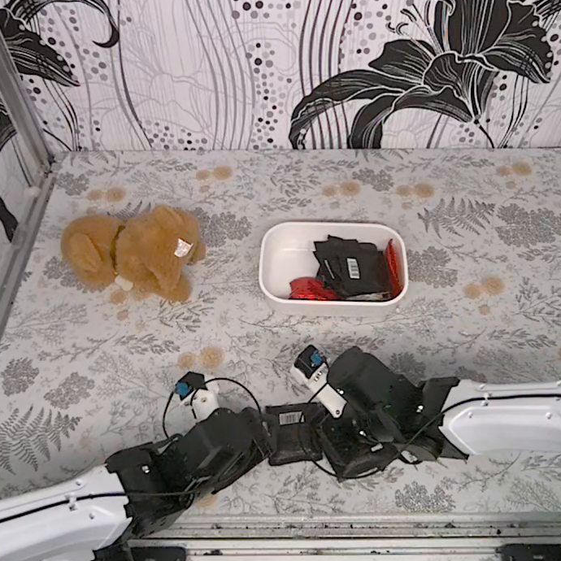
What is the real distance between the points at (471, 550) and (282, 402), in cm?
32.1
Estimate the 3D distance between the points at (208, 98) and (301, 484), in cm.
71.8
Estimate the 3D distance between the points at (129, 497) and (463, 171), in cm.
88.3
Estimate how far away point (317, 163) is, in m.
1.23
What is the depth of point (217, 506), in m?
0.81
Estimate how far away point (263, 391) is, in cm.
91.6
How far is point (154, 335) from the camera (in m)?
0.98
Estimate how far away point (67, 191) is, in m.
1.18
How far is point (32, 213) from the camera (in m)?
1.21
